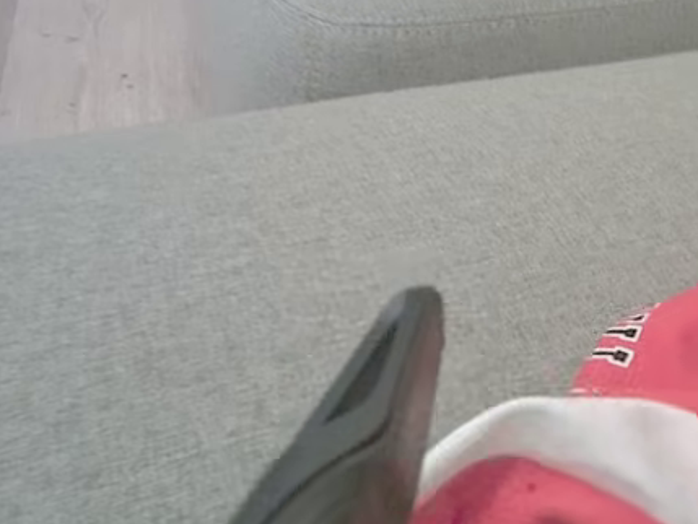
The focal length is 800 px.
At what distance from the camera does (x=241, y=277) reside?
0.25 m

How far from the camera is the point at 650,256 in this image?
0.758 ft

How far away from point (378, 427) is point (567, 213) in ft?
0.61

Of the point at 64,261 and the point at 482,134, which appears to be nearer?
the point at 64,261

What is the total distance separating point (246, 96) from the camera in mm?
568

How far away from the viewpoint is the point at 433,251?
0.807ft

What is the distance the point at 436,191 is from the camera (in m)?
0.28

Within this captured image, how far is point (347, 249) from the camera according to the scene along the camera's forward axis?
251 millimetres

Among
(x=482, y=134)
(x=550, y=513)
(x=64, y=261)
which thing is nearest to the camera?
(x=550, y=513)

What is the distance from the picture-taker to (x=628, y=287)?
0.22 meters

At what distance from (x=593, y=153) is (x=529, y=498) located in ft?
0.61

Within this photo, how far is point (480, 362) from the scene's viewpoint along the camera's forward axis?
208mm

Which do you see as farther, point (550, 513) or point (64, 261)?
point (64, 261)

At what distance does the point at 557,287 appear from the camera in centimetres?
22.5

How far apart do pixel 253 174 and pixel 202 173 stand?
0.02 meters

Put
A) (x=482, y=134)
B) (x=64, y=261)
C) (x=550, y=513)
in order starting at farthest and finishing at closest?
(x=482, y=134) → (x=64, y=261) → (x=550, y=513)

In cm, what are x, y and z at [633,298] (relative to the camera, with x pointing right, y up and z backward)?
(8.0, -1.1, -21.8)

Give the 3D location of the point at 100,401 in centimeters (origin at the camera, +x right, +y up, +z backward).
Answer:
(-5.7, -3.3, -21.7)

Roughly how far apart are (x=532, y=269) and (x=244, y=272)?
0.08 metres

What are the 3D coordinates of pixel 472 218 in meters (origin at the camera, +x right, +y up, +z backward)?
(0.039, 0.014, -0.257)

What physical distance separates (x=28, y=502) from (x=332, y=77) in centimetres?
34.8
